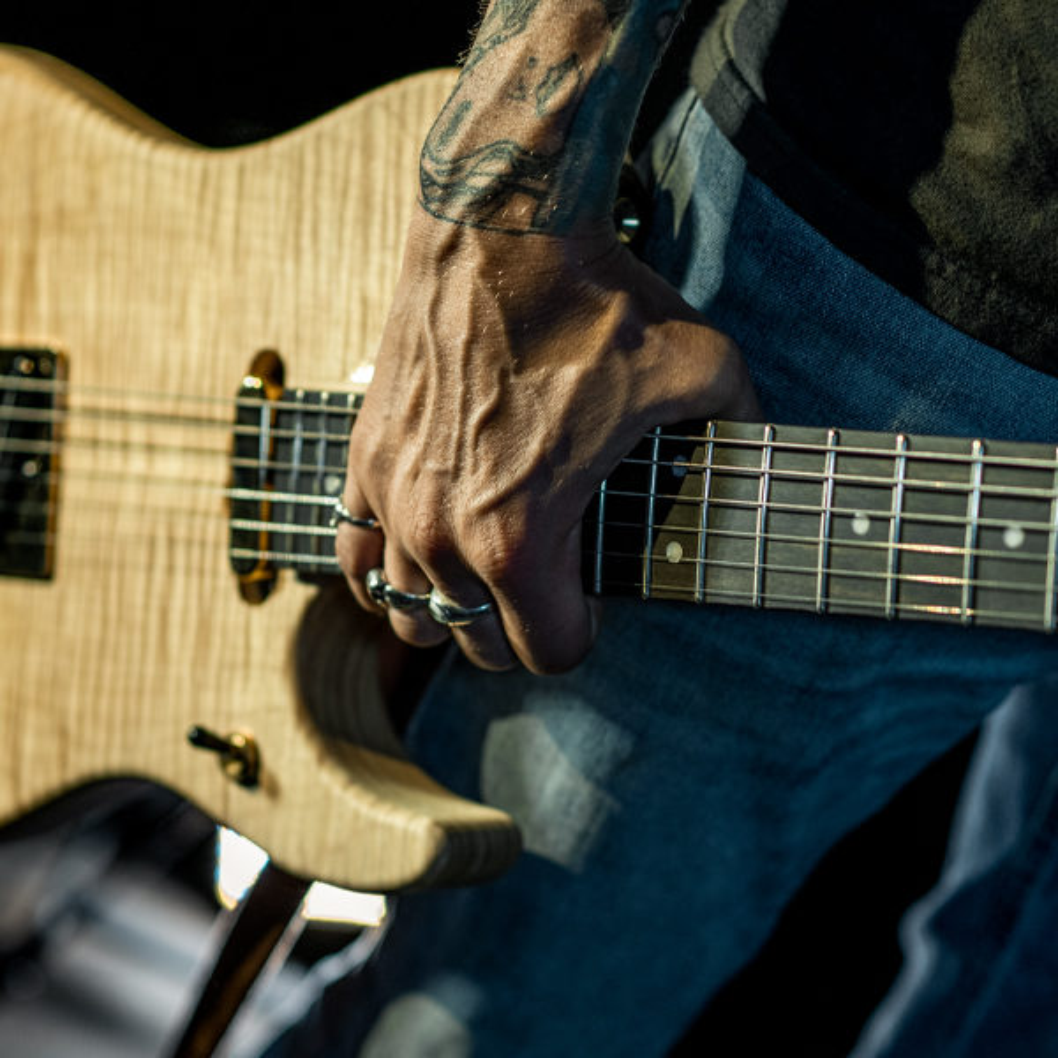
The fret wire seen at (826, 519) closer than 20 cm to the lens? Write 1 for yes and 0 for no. 0
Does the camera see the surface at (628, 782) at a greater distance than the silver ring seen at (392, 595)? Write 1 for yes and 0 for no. 1
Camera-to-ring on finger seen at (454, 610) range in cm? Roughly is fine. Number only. 47
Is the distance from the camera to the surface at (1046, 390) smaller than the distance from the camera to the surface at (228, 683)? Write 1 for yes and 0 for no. 1
